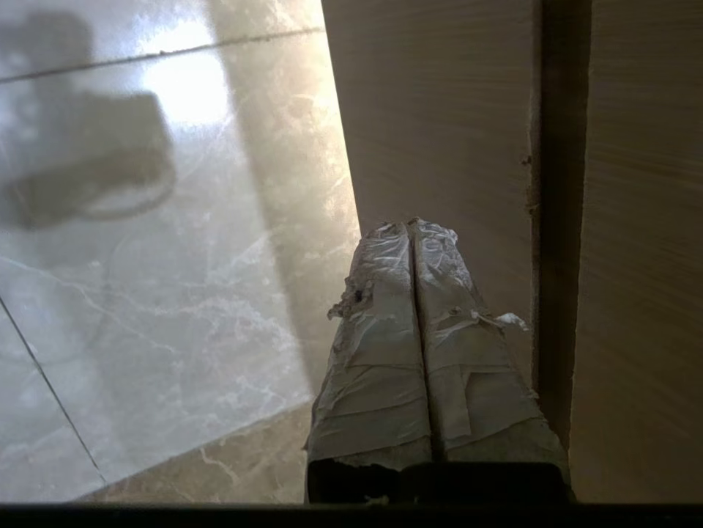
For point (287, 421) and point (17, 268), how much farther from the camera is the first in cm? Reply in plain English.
From the camera, point (287, 421) is more distant than point (17, 268) by 20.3 centimeters.
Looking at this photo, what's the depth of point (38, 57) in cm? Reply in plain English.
Looking through the camera, point (38, 57) is about 45.1 centimeters away.
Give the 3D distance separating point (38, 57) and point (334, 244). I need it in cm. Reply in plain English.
In the real scene, point (38, 57) and point (334, 244) are separated by 38.0 centimeters, point to point.
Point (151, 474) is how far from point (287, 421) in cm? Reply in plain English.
Point (287, 421) and point (151, 474) sit about 20.0 centimeters from each other.
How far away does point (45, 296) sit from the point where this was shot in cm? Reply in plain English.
The picture puts point (45, 296) at a depth of 53.1 centimeters.
